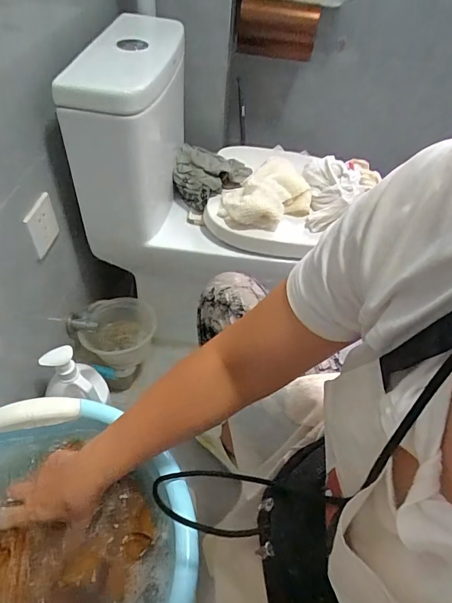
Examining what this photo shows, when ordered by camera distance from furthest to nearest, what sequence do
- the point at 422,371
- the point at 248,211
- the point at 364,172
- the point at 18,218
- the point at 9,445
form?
the point at 364,172 > the point at 248,211 > the point at 18,218 > the point at 9,445 > the point at 422,371

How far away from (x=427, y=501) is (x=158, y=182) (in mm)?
908

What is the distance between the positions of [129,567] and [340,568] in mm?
266

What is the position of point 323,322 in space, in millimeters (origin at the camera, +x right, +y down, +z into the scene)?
(77, 16, 319)

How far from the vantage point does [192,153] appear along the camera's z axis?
90.8 centimetres

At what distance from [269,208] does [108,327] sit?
0.48 m

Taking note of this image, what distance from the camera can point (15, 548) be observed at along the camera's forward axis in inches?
18.04

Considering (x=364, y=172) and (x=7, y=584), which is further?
(x=364, y=172)

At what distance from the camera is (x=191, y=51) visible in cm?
103.7

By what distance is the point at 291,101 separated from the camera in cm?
127.2

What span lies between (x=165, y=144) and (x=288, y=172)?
302mm

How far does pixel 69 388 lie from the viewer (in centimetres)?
78.0

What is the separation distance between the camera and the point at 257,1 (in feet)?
3.40

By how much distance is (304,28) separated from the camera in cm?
107.5

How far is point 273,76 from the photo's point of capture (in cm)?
117.6

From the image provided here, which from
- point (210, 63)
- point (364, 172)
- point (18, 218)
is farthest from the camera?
point (210, 63)

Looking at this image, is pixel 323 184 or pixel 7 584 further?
pixel 323 184

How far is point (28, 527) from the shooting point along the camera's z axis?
0.47 metres

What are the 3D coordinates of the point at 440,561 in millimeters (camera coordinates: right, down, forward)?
(113, 137, 212)

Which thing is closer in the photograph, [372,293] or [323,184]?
[372,293]

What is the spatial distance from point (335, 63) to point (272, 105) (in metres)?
0.21

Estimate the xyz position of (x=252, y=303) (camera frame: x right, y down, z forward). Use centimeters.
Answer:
(4.0, 0.4, 61.2)

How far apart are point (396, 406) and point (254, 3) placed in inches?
45.10
